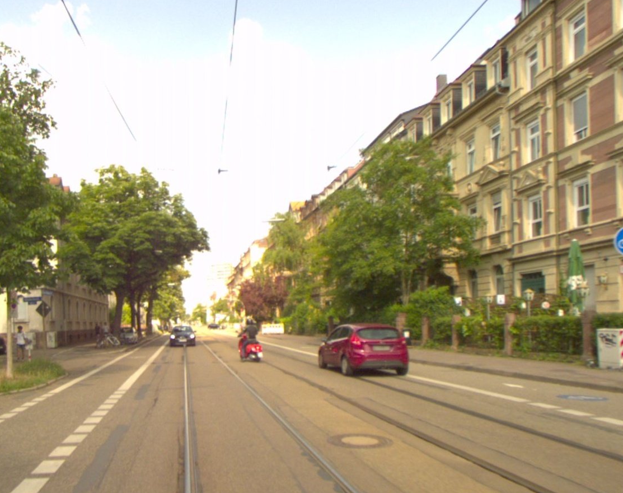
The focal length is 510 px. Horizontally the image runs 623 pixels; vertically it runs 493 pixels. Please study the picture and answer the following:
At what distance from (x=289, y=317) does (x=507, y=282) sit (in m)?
28.7

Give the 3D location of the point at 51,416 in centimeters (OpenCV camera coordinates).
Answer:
(-483, 312, 840)

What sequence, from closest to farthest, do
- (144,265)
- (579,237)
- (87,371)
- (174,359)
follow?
(87,371) → (174,359) → (579,237) → (144,265)

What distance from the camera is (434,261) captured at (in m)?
30.6

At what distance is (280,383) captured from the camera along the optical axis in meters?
12.8

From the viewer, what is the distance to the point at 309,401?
32.8ft

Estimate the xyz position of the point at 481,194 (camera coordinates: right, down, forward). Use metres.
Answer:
(8.99, -2.67, 33.30)

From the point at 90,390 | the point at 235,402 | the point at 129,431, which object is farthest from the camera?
the point at 90,390

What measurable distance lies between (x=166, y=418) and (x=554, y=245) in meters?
23.0

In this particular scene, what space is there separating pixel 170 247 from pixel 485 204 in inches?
748

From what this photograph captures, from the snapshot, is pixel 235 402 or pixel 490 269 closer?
pixel 235 402

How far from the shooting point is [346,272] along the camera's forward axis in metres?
31.8

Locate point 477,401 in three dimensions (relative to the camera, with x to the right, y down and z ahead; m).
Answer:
(2.95, 2.92, 10.24)

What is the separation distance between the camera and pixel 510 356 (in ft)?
63.0

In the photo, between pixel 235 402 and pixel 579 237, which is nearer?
pixel 235 402

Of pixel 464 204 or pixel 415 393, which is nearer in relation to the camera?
pixel 415 393

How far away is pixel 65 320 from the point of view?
34.4m

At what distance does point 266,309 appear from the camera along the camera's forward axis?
72.2 meters

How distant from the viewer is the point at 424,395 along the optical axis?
35.8 feet

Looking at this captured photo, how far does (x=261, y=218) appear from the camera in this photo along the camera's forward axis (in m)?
37.8

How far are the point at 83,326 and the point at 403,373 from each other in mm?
35516

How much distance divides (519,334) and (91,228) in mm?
23044

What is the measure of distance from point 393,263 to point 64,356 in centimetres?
1833
